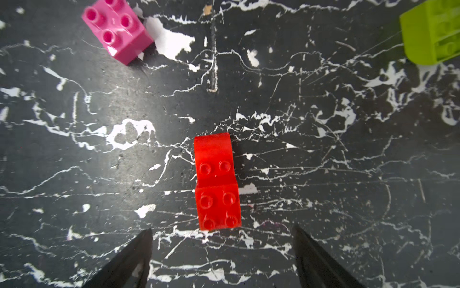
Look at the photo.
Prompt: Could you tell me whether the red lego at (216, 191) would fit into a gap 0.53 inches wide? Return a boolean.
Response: False

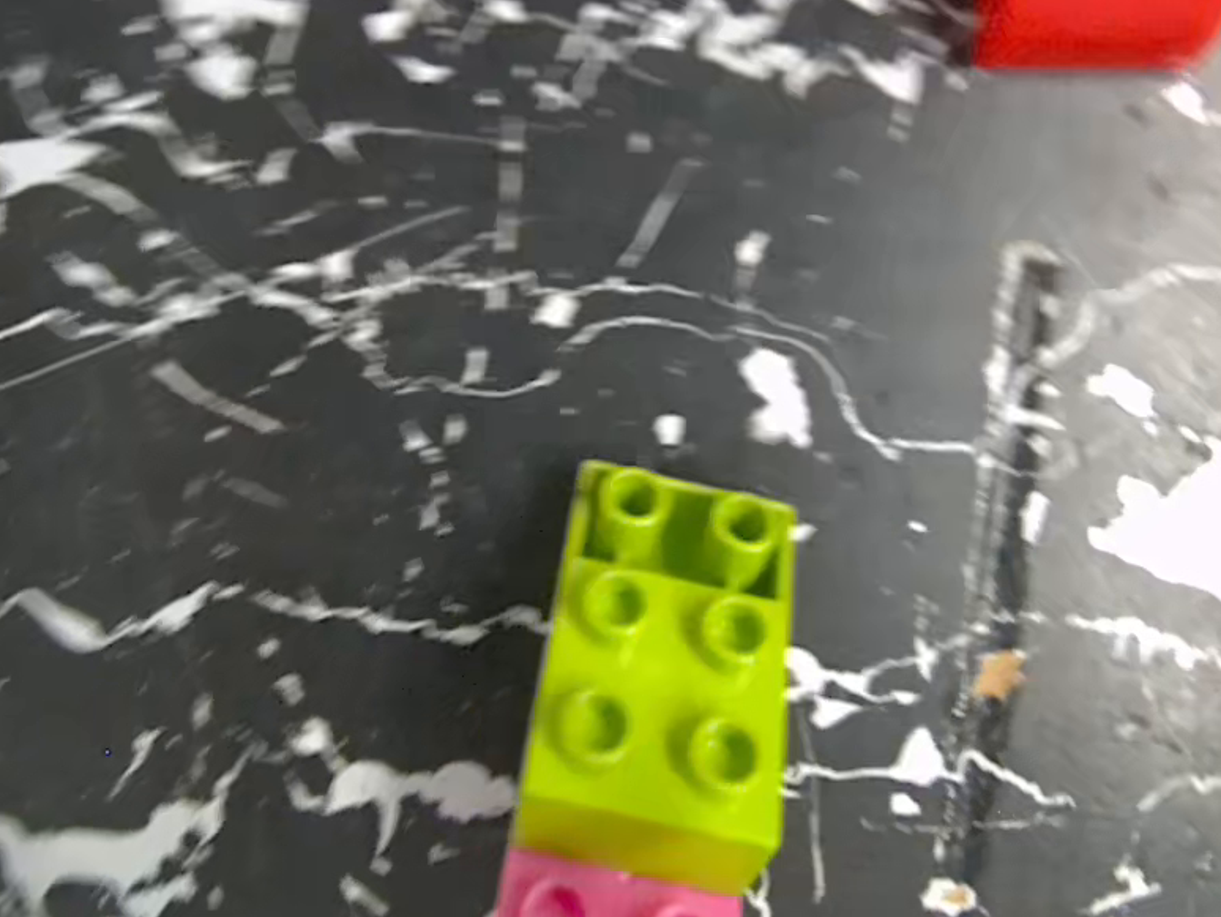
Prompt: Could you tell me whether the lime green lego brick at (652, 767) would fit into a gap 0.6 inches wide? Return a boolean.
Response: False

